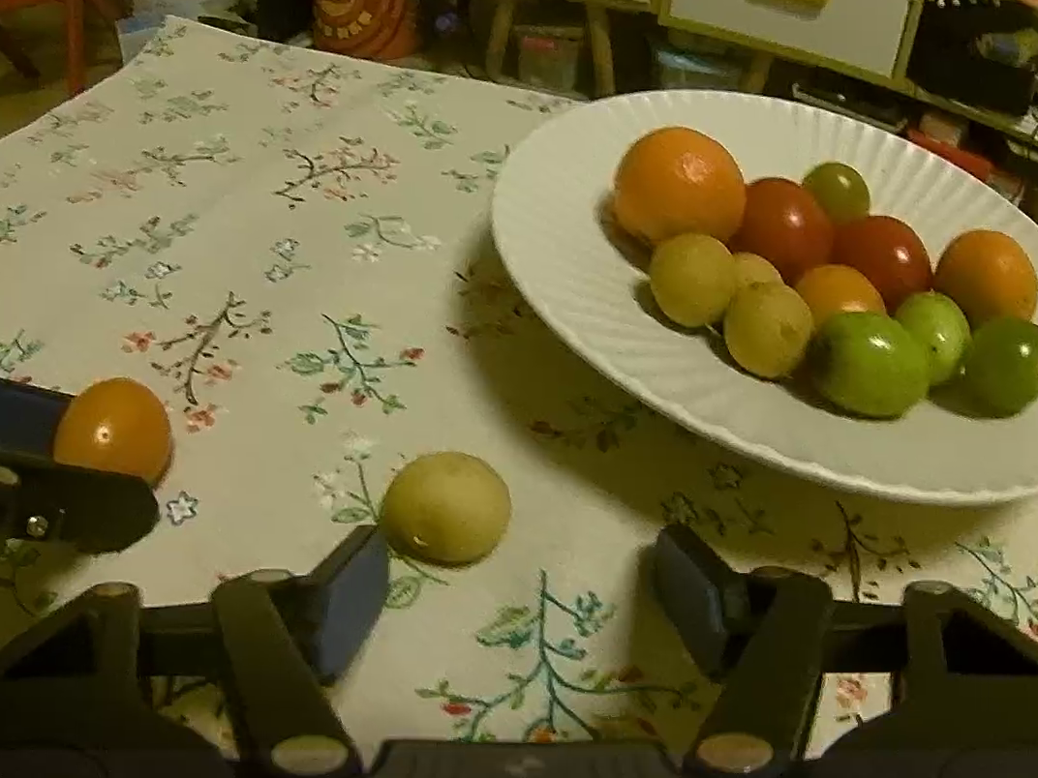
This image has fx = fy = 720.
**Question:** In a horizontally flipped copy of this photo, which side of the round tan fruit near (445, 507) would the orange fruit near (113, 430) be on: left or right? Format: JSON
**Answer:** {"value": "right"}

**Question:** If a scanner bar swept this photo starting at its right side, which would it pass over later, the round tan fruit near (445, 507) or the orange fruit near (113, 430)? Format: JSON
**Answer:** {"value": "the orange fruit"}

